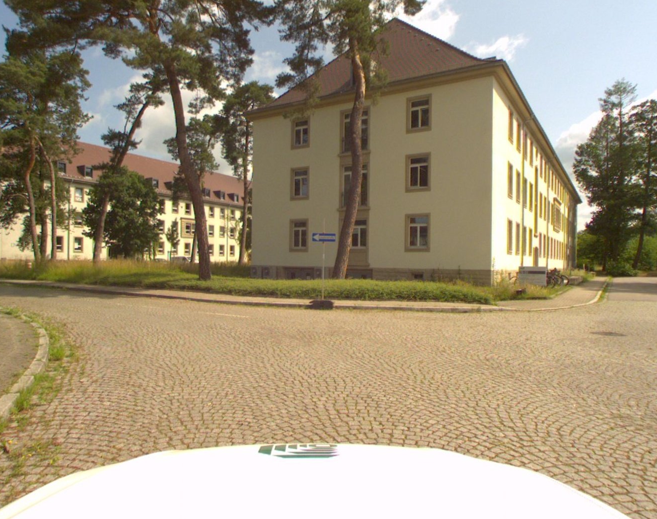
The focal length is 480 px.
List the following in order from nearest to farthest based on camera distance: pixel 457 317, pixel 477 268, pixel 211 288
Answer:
pixel 457 317 → pixel 211 288 → pixel 477 268

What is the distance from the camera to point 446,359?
299 inches

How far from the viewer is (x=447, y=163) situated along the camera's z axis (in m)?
28.3

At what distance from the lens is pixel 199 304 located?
15.7 meters

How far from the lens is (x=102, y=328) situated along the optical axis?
404 inches

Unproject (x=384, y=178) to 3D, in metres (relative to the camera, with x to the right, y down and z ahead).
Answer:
(3.34, -4.92, 30.21)

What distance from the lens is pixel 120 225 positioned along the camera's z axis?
2118 inches

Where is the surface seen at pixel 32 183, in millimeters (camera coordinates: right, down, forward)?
(-25611, -6494, 39776)

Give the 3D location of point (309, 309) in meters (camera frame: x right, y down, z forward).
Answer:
(-0.67, 1.59, 15.58)

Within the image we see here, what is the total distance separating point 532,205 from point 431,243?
50.1 ft

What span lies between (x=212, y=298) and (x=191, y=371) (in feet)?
37.3

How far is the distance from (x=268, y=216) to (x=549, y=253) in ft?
95.1

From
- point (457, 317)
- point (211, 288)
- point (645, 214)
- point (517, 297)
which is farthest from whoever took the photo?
point (645, 214)

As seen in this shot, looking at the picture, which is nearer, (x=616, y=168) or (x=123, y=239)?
(x=123, y=239)

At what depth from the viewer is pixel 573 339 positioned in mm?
10232

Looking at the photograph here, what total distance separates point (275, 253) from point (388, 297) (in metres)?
17.4

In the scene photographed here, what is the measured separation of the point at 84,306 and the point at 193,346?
8.26 meters

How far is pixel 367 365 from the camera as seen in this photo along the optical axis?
6.88 metres

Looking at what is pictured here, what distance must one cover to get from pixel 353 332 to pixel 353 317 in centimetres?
301

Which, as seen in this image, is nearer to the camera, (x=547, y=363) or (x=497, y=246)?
(x=547, y=363)

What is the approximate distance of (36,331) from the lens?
8956 millimetres

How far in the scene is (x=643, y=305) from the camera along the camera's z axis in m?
18.9
